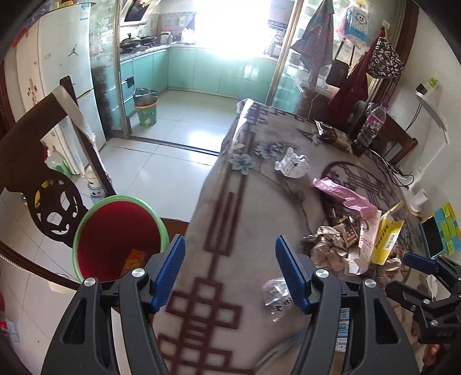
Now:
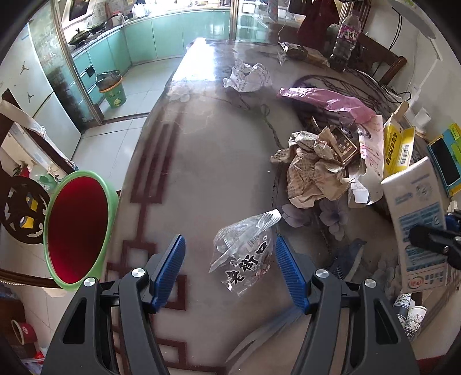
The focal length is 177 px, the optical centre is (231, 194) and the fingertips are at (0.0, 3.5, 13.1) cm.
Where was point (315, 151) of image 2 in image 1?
[333, 241]
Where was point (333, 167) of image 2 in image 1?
[341, 252]
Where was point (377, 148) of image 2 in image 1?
[371, 239]
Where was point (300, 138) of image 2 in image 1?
[326, 232]
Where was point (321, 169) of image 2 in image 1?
[333, 252]
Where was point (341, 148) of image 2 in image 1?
[347, 235]
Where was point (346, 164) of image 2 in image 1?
[348, 246]
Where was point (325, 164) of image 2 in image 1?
[336, 249]
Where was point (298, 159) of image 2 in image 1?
[322, 245]
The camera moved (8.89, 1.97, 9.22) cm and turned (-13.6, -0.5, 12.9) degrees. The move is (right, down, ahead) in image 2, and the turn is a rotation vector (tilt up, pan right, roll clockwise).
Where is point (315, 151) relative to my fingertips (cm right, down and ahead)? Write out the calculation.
Match in image 1: (333, 241)
Lens distortion: too large to triangulate
Depth ≈ 15.0 cm
Right of the camera ≈ 8.0 cm
Down from the camera ≈ -4.0 cm
From the fingertips = (right, down, depth) − fingertips = (8.0, -4.0, 15.0) − (0.0, 3.5, 13.1) = (8.0, -7.5, 1.9) cm
Would closing now pinch that exact spot? no
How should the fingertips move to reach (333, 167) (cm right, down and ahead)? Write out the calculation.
Match in image 1: (341, 252)
Lens distortion: too large to triangulate
Depth ≈ 14.6 cm
Right of the camera ≈ 9.7 cm
Down from the camera ≈ -2.5 cm
From the fingertips = (right, down, depth) − fingertips = (9.7, -2.5, 14.6) − (0.0, 3.5, 13.1) = (9.7, -6.0, 1.5) cm
Would closing now pinch that exact spot? no
